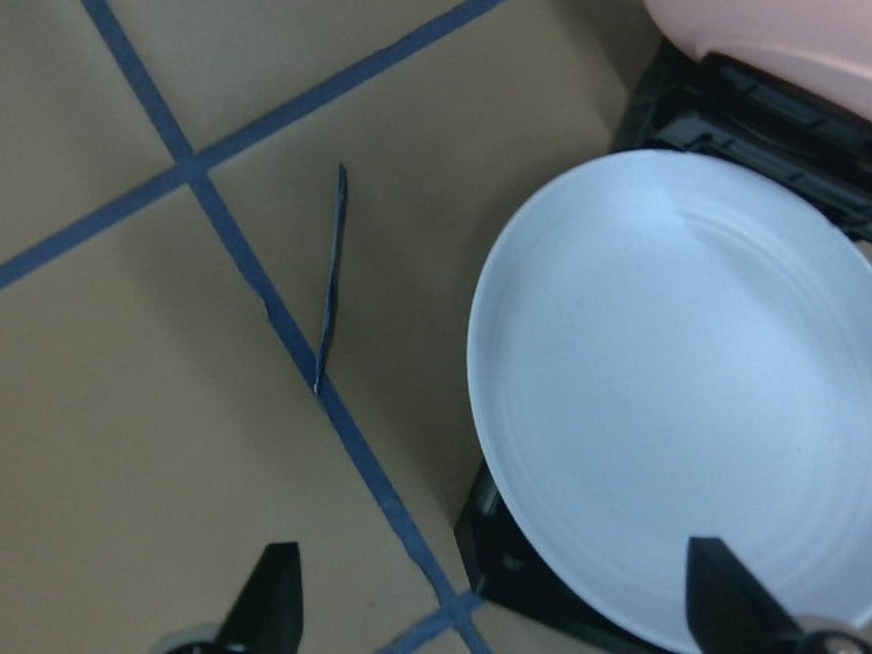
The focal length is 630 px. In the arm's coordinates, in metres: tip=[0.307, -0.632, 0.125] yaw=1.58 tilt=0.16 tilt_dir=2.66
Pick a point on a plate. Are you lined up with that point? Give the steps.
Plate: pixel (671, 344)
Going straight down, the gripper lands at: (446, 466)
Offset right in the picture ≈ 0.103 m
Offset up in the picture ≈ 0.054 m
Picture right, in the arm's axes = (cos(yaw), sin(yaw)) = (cos(1.58), sin(1.58)) = (-0.009, 1.000)
Picture up, in the arm's axes = (-sin(yaw), cos(yaw)) = (-1.000, -0.009)
Move = offset right × picture right + offset up × picture up = 0.103 × (-0.009, 1.000) + 0.054 × (-1.000, -0.009) = (-0.055, 0.103) m
Target = tip + move = (0.307, -0.632) + (-0.055, 0.103) = (0.252, -0.529) m
Distance to move = √((-0.055)² + 0.103²) = 0.117 m
Lined up (within 0.02 m)? 0.117 ≥ 0.02, so no
